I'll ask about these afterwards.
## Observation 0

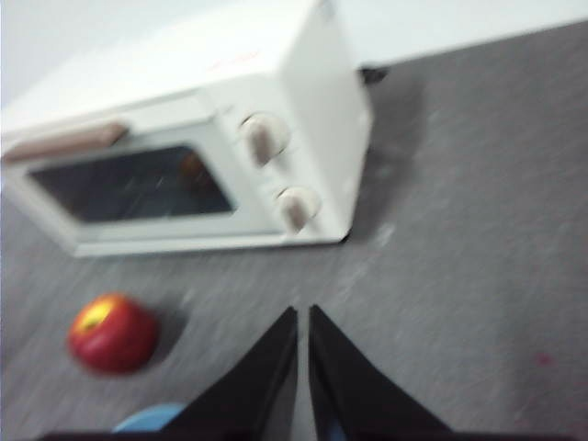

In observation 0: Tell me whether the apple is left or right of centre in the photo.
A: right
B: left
B
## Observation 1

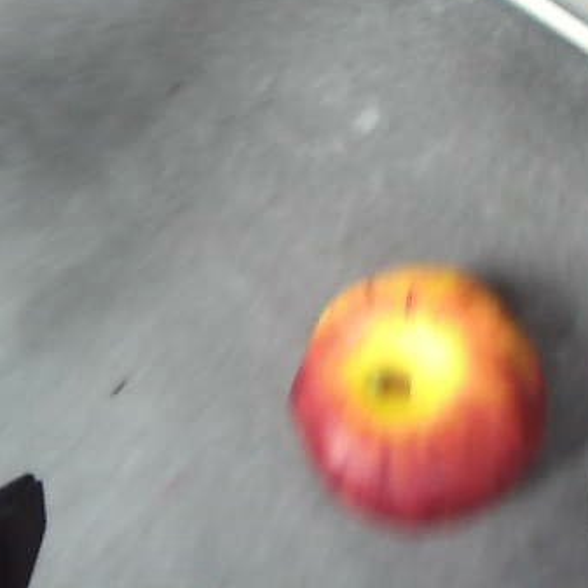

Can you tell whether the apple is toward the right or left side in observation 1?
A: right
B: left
A
